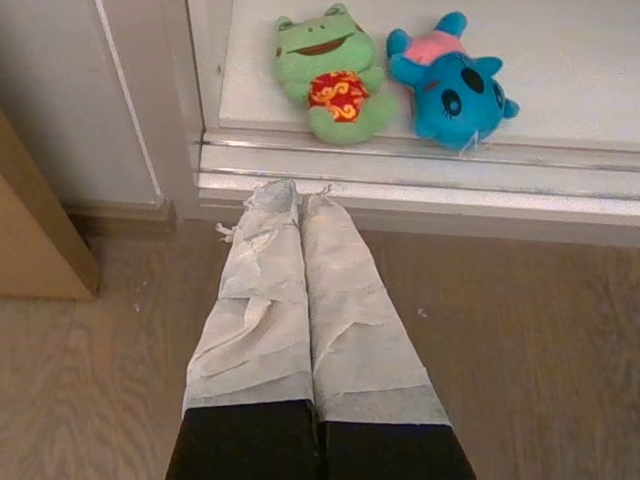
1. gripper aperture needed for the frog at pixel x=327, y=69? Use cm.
~12.0 cm.
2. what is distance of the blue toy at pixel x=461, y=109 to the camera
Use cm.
~68.1 cm.
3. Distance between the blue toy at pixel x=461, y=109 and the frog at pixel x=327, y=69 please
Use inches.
~6.4 in.
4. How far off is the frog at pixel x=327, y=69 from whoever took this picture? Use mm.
~721 mm.
